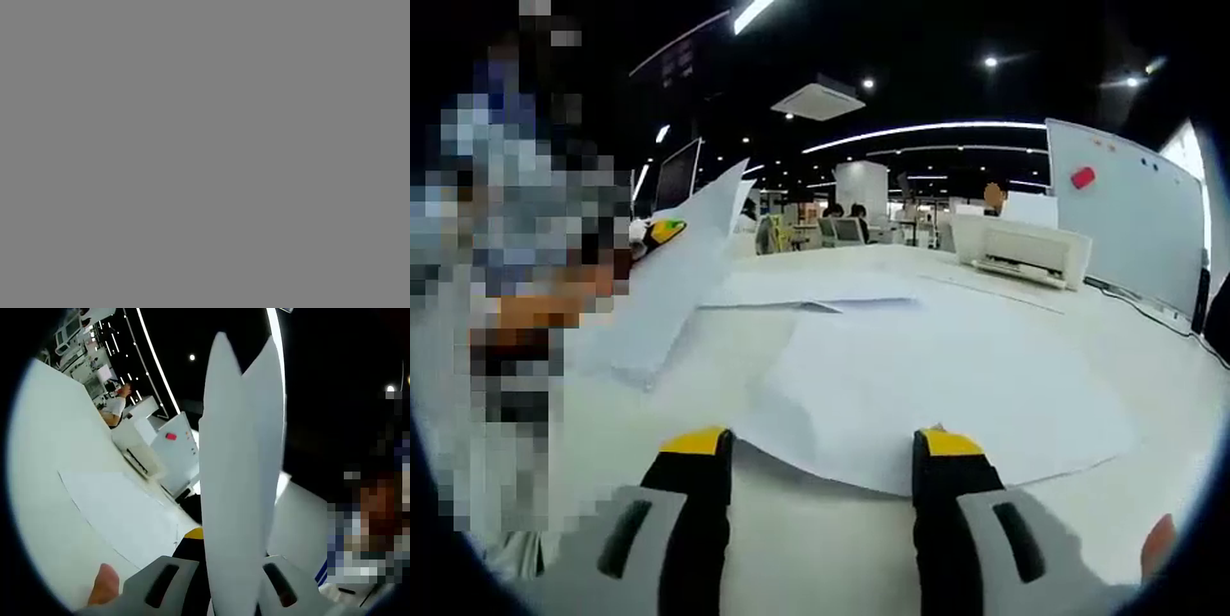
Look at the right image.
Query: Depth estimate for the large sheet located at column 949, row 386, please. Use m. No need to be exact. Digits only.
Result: 0.16
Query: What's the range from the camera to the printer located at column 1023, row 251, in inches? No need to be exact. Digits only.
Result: 22
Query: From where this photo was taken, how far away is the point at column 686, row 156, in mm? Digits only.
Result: 701
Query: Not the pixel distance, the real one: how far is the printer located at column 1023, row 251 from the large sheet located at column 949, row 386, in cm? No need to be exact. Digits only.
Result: 65
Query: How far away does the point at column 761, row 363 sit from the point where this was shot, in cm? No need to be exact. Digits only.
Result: 19
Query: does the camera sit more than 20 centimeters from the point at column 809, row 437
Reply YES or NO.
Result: NO
